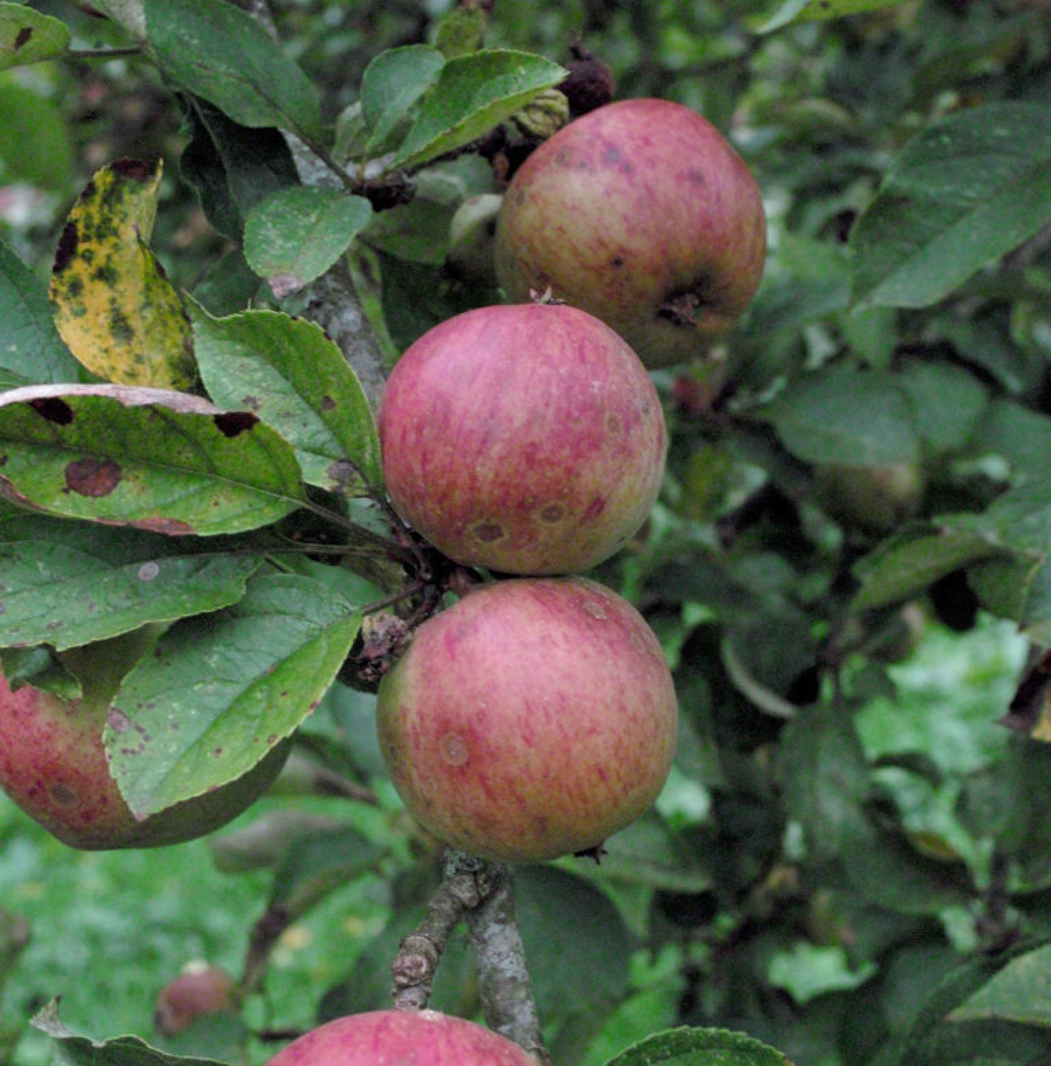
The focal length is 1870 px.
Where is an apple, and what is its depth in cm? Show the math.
Position in the image: (530, 720)
Endpoints: (393, 780), (661, 657)
Size in pixels = sqrt((661 - 393)**2 + (780 - 657)**2) = 295 px
Real size ~ 6.6 cm
Distance = focal length * real size / size in pixels = 1870 * 6.6 / 295 = 41.8 cm
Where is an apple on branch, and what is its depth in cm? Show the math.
Position in the image: (638, 227)
Endpoints: (517, 173), (758, 279)
Size in pixels = sqrt((758 - 517)**2 + (279 - 173)**2) = 263 px
Real size ~ 6.9 cm
Distance = focal length * real size / size in pixels = 1870 * 6.9 / 263 = 49.1 cm
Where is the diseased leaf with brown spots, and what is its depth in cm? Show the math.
Position in the image: (119, 285)
Endpoints: (100, 170), (136, 383)
Size in pixels = sqrt((136 - 100)**2 + (383 - 170)**2) = 216 px
Real size ~ 5.3 cm
Distance = focal length * real size / size in pixels = 1870 * 5.3 / 216 = 45.9 cm
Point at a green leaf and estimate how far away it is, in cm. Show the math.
Position in the image: (225, 690)
Endpoints: (118, 783), (337, 594)
Size in pixels = sqrt((337 - 118)**2 + (783 - 594)**2) = 289 px
Real size ~ 6.5 cm
Distance = focal length * real size / size in pixels = 1870 * 6.5 / 289 = 42.1 cm
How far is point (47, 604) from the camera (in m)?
0.42
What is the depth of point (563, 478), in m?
0.42
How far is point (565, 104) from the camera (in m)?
0.53
